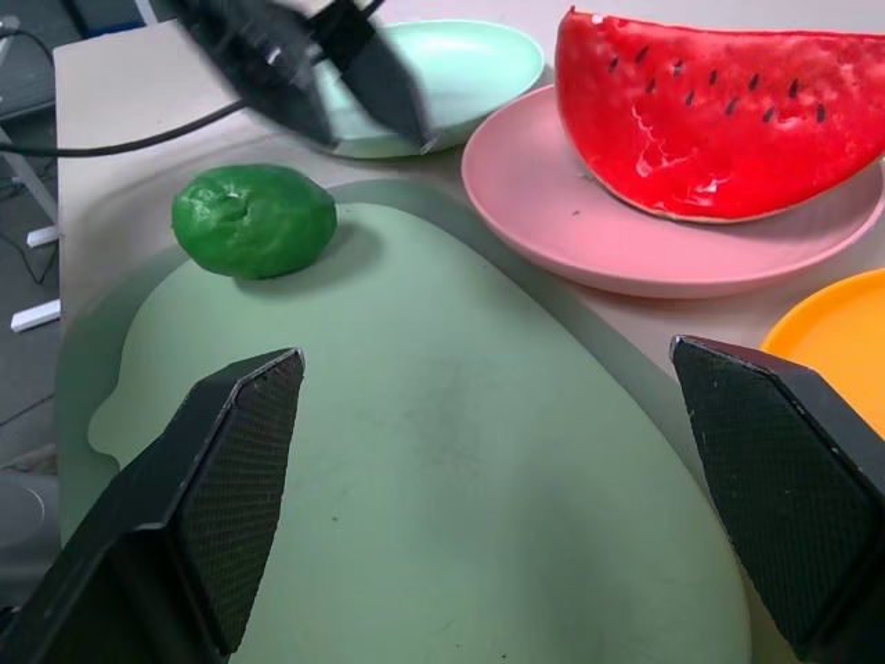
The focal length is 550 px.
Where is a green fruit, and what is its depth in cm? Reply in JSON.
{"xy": [256, 220], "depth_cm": 23.5}
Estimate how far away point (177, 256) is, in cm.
29.1
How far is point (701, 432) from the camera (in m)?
0.092
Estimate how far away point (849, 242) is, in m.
0.208
